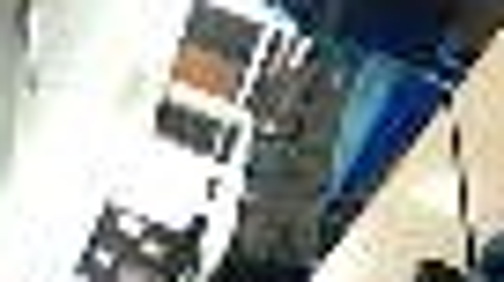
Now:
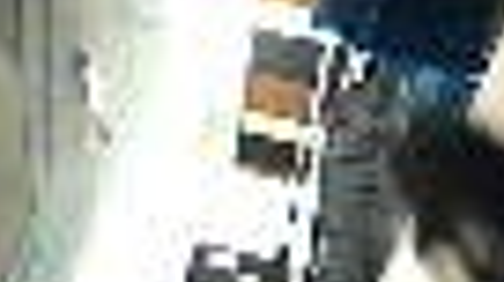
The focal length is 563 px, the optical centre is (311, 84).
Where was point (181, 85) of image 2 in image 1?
[116, 41]
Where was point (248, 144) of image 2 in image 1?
[171, 114]
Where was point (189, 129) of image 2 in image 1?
[116, 87]
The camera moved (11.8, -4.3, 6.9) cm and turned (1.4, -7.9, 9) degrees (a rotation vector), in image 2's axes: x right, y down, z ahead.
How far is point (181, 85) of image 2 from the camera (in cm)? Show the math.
In image 1: (116, 41)
Lens distortion: too large to triangulate
Depth ≈ 646.3 cm
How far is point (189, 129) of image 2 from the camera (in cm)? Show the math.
In image 1: (116, 87)
Lens distortion: too large to triangulate
Depth ≈ 656.3 cm
